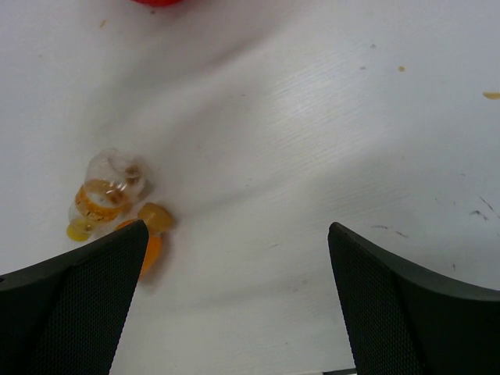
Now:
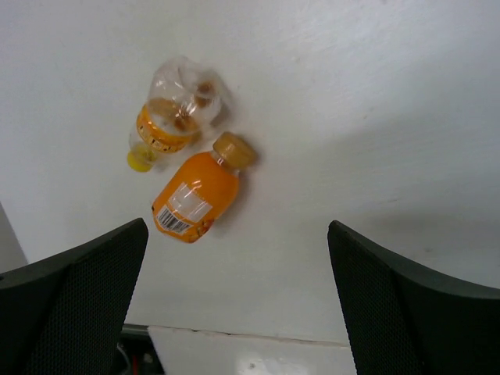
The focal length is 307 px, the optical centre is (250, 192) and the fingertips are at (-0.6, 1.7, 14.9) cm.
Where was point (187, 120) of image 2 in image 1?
[120, 196]
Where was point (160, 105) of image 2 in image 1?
[96, 186]
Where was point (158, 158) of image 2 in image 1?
[94, 228]
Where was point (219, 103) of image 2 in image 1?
[144, 181]
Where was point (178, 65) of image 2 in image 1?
[109, 155]
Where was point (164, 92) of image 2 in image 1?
[98, 175]
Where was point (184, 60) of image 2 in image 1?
[114, 151]
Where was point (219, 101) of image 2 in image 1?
[144, 180]
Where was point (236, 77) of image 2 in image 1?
[157, 161]
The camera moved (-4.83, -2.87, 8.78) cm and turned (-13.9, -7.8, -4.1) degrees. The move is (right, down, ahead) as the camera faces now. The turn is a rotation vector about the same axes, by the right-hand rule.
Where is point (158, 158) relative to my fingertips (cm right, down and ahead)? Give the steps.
Match in image 1: (94, 228)
Lens distortion: small, but the shift is too small to rely on once the turn is undone
Estimated depth: about 34.9 cm
Right of the camera = (x - centre x) * depth / focal length = (158 - 250) * 34.9 / 307 = -10.5 cm
Down from the camera = (y - centre y) * depth / focal length = (158 - 192) * 34.9 / 307 = -3.9 cm
Offset = (right, down, depth) - fingertips = (-10.5, -3.9, 34.9) - (-0.6, 1.7, 14.9) = (-9.9, -5.6, 20.0) cm
Between the fingers? no
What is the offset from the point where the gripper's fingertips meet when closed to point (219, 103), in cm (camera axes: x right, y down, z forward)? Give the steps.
Match in image 1: (144, 181)
Lens distortion: small
With the camera's turn undone = (144, 181) rotated by (13.9, 7.8, 4.1) degrees = (189, 100)
Parallax in x = 189 - 219 = -30 px
Pixels from centre = 189 - 250 = -61 px
Depth = (focal length * move right - pixels from centre * move ahead) / parallax = (307 * (-4.83) - (-61) * 8.78) / (-30) = (-1482.81 - (-535.58)) / (-30) = -947.23 / (-30) = 31.6 cm
Right of the camera = (x - centre x) * depth / focal length = (219 - 250) * 31.6 / 307 = -3.2 cm
Down from the camera = (y - centre y) * depth / focal length = (103 - 192) * 31.6 / 307 = -9.2 cm
Offset = (right, down, depth) - fingertips = (-3.2, -9.2, 31.6) - (-0.6, 1.7, 14.9) = (-2.6, -10.9, 16.7) cm
Between the fingers? no
